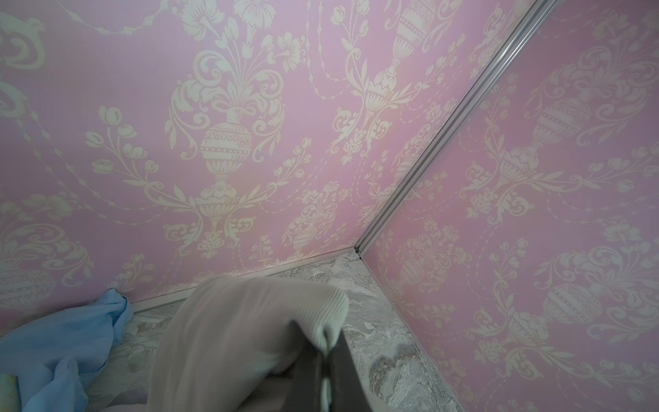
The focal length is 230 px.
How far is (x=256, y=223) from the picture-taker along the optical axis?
56.3 cm

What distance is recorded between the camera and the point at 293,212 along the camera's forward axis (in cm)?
60.6

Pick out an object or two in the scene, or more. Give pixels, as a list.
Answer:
- cloth (231, 338)

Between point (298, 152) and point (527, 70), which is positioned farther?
point (527, 70)

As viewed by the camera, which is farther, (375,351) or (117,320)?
(375,351)

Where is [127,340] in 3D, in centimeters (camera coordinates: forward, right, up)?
(46.4, -40.2, -26.0)

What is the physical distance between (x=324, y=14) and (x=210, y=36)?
16.0 centimetres

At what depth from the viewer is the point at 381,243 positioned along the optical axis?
921 mm

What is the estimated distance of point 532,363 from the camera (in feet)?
1.915

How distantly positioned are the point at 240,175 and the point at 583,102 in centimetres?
73.5

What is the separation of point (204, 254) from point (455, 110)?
0.764 metres

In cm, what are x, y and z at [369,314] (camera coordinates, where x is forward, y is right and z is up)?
(75.4, 13.9, -34.3)

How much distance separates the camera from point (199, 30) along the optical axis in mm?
277

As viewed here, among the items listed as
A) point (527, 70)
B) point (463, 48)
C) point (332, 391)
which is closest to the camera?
point (332, 391)

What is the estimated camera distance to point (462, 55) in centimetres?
53.0

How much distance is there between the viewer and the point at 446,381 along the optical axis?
74.1 cm

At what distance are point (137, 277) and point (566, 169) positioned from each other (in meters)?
0.962

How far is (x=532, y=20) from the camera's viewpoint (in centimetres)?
54.1
